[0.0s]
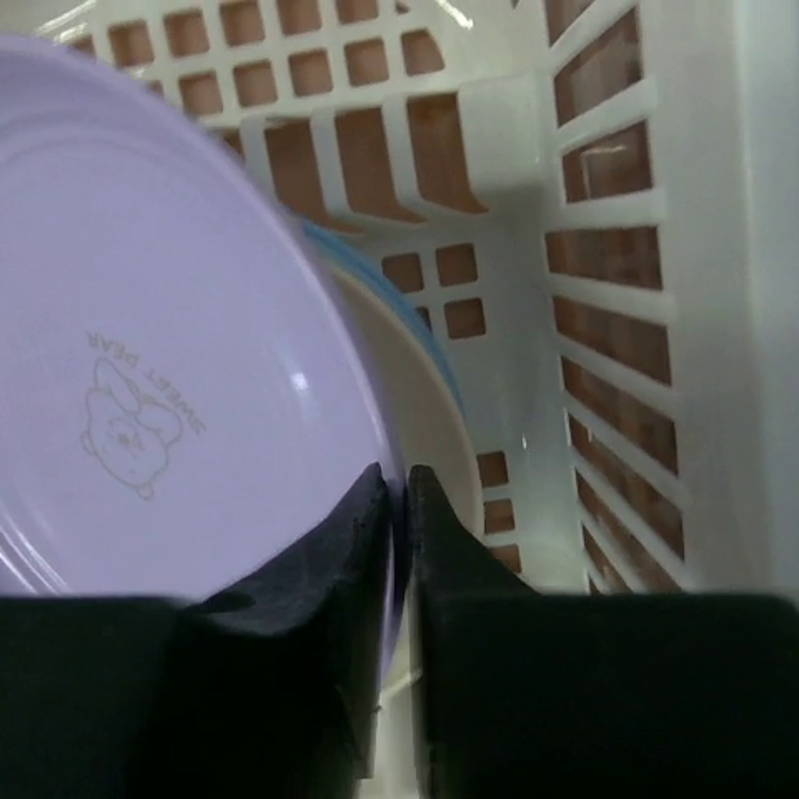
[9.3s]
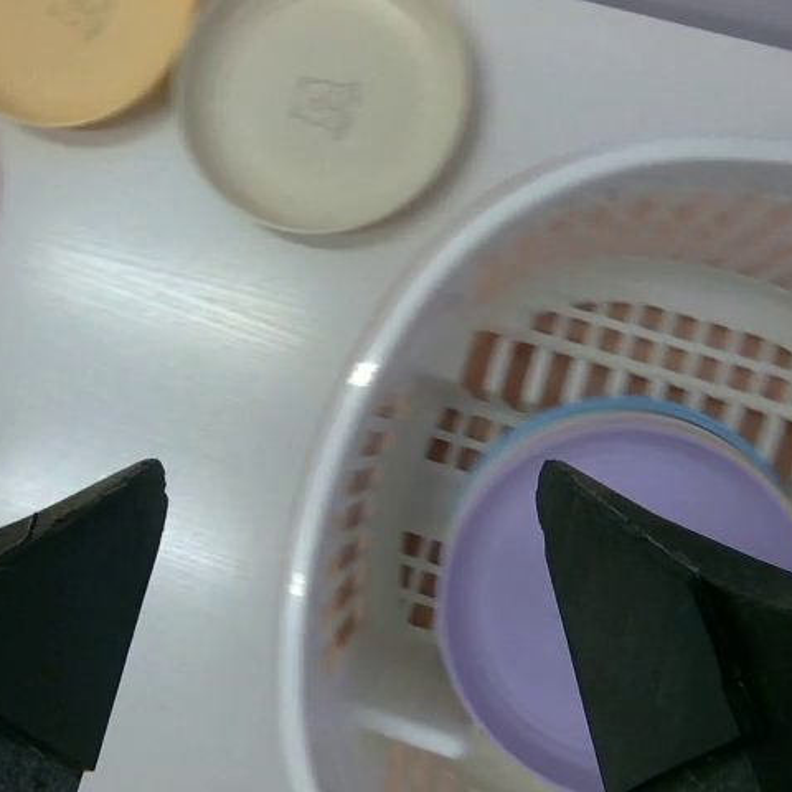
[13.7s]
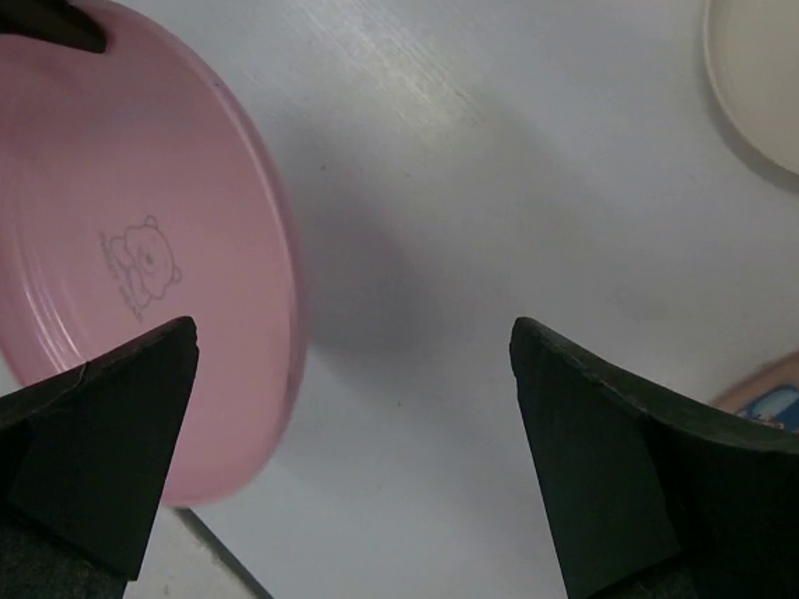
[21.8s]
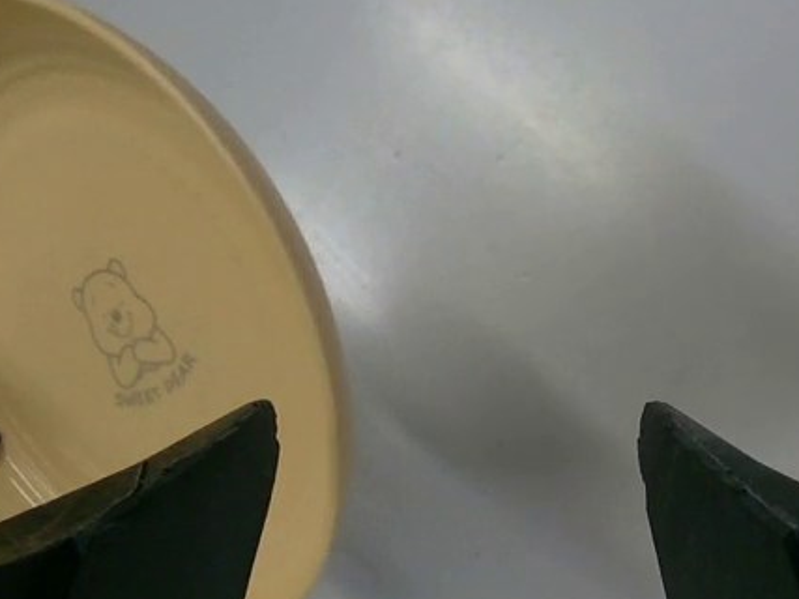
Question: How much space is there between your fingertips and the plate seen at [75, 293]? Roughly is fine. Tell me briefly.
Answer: My estimate: 15 centimetres.

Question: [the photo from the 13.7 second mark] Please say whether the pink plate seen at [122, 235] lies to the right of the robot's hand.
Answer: No

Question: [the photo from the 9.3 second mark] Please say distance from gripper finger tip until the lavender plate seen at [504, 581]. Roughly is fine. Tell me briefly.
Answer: Estimated at 25 centimetres.

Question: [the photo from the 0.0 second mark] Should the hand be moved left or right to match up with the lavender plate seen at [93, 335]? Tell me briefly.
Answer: Going by the photo, left.

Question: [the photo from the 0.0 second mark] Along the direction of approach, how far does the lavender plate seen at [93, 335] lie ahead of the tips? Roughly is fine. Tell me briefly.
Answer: About 4 centimetres, forward only.

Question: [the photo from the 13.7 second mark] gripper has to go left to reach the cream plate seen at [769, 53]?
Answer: No

